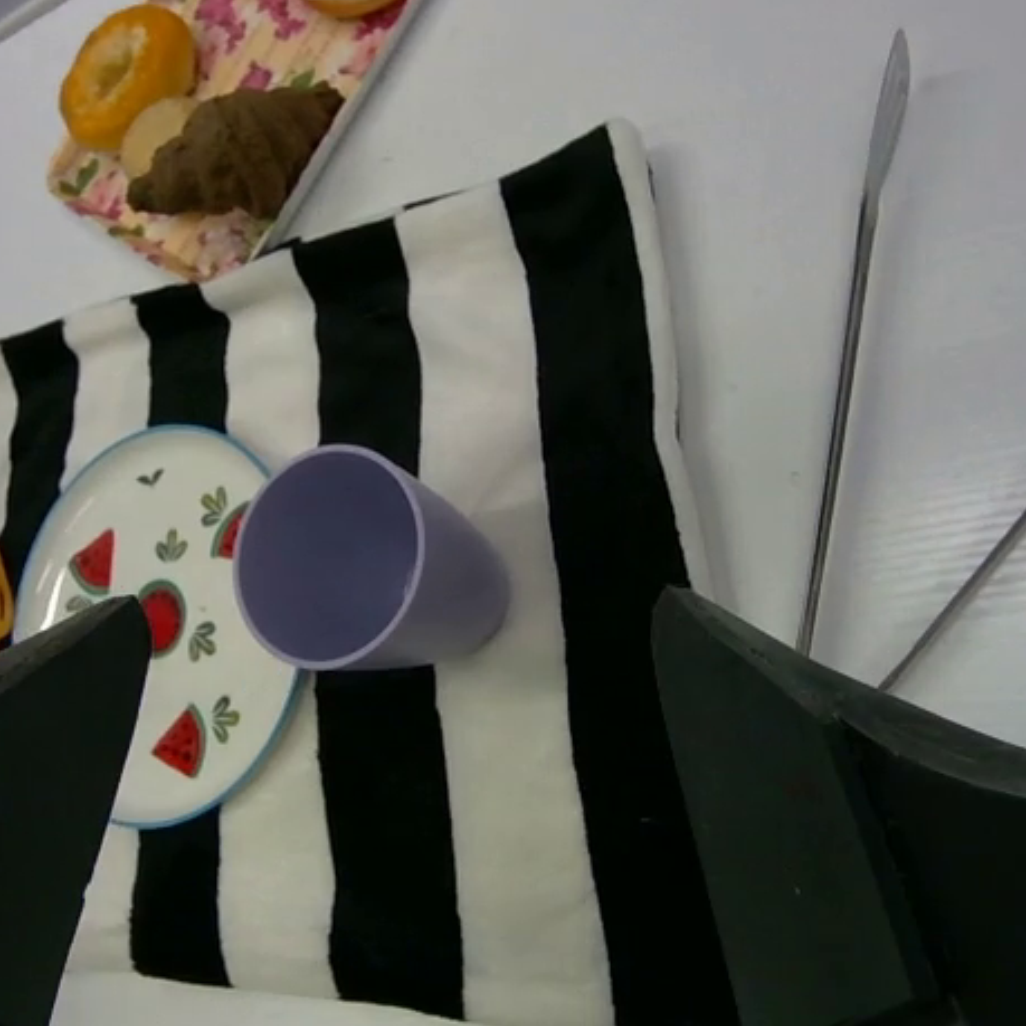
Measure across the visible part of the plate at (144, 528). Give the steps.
Actual size ~ 20.5 cm
Edges: (121, 440), (183, 819)
Apparent size = sqrt((183 - 121)**2 + (819 - 440)**2) = 384 px
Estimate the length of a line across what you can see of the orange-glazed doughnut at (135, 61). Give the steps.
Actual size ~ 9.7 cm
Edges: (65, 121), (185, 24)
Apparent size = sqrt((185 - 65)**2 + (121 - 24)**2) = 154 px
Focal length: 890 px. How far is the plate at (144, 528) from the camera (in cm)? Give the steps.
Distance from the camera = focal length * actual size / apparent size = 890 * 20.5 / 384 = 47.5 cm
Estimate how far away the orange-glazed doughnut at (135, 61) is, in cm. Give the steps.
Distance from the camera = focal length * actual size / apparent size = 890 * 9.7 / 154 = 56.1 cm
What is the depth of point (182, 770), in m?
0.436
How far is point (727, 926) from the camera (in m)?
0.116
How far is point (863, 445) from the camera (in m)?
0.326
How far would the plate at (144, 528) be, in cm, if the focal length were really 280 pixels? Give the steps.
Distance from the camera = focal length * actual size / apparent size = 280 * 20.5 / 384 = 14.9 cm
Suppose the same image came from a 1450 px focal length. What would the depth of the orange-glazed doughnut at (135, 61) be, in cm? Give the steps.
Distance from the camera = focal length * actual size / apparent size = 1450 * 9.7 / 154 = 91.3 cm
